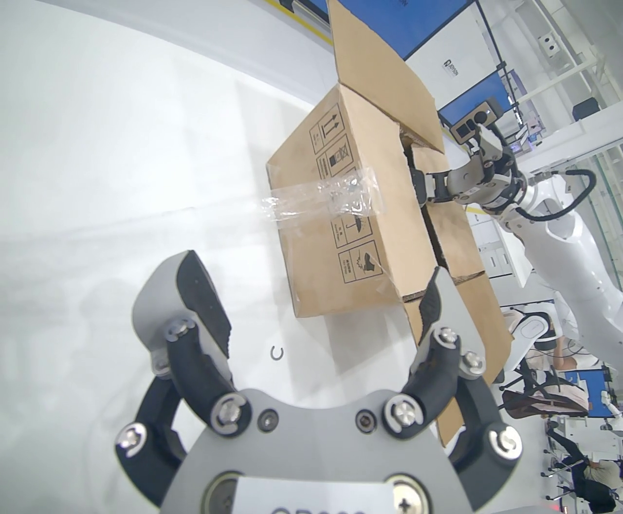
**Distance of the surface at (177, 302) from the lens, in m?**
0.085 m

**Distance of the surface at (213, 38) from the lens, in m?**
1.198 m

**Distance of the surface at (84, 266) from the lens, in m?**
0.194 m

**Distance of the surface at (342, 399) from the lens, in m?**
0.332 m

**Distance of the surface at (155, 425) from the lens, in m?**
0.067 m

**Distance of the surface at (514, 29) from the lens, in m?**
4.018 m

